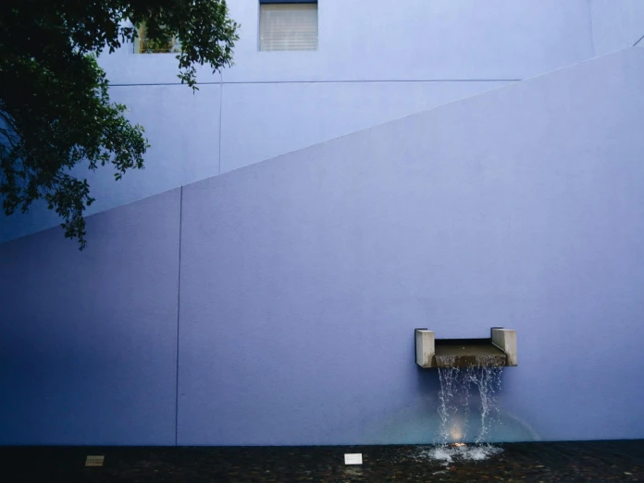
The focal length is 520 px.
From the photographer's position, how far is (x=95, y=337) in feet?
16.9

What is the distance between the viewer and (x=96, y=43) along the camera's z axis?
4.43 m

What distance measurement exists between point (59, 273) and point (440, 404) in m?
3.94

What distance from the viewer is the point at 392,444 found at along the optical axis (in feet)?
16.1

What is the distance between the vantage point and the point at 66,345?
16.9ft

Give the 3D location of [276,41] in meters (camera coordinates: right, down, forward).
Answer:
(-0.67, -2.98, 7.74)

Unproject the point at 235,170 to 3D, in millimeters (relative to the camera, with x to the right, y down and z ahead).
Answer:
(-856, -704, 5198)

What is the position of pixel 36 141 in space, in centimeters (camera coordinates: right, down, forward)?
(-285, -101, 530)

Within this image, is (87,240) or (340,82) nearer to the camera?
(87,240)

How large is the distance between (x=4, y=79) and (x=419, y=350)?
444cm

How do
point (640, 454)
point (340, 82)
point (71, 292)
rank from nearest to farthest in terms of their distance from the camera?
point (640, 454), point (71, 292), point (340, 82)

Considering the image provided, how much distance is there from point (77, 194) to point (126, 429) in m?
2.43

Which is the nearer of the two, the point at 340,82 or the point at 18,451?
the point at 18,451

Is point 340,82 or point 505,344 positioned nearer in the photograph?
point 505,344

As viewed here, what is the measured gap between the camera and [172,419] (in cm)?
501

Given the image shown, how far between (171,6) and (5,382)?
3871 millimetres

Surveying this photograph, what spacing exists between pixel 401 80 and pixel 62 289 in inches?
199

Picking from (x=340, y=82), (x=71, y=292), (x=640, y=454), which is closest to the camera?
(x=640, y=454)

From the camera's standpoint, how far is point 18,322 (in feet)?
17.1

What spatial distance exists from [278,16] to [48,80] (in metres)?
4.04

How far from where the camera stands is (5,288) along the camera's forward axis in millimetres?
5251

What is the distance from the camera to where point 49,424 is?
507 cm

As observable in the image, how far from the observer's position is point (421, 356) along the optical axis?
475 cm
